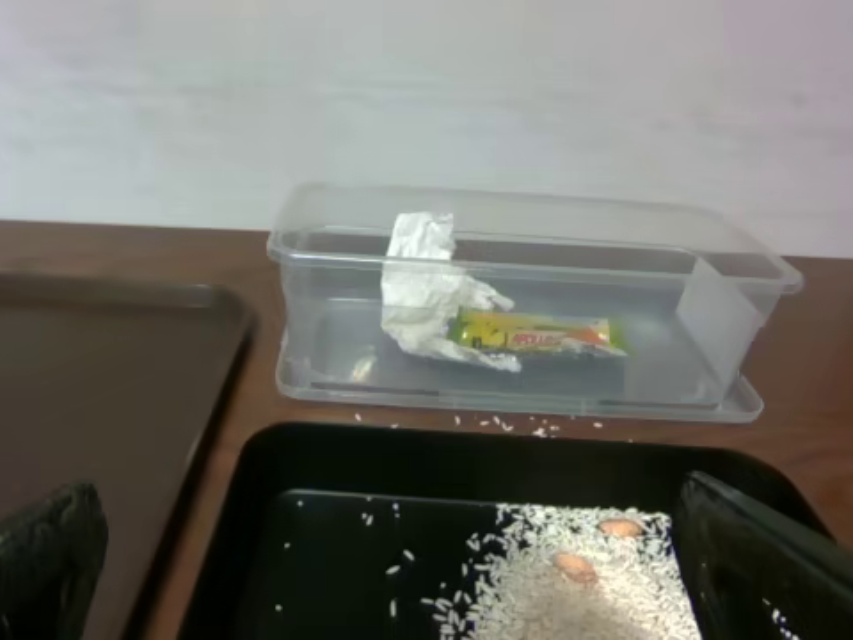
Under 500mm from my fingertips to the black tray @ (446, 473)? -> yes
